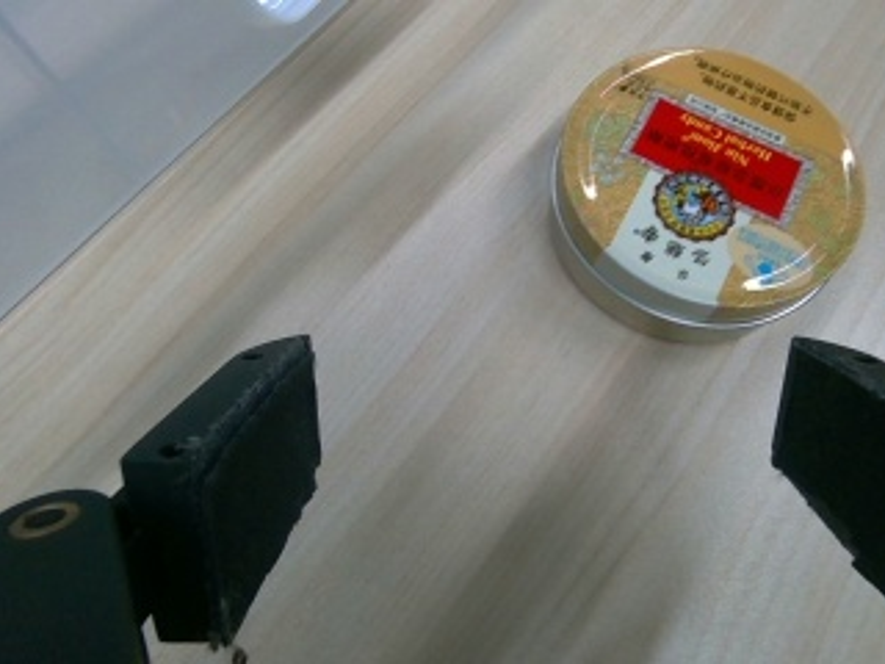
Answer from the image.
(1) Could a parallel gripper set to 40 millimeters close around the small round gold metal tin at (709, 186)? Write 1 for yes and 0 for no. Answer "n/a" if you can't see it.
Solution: 0
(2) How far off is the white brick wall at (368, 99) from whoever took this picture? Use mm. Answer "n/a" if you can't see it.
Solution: n/a
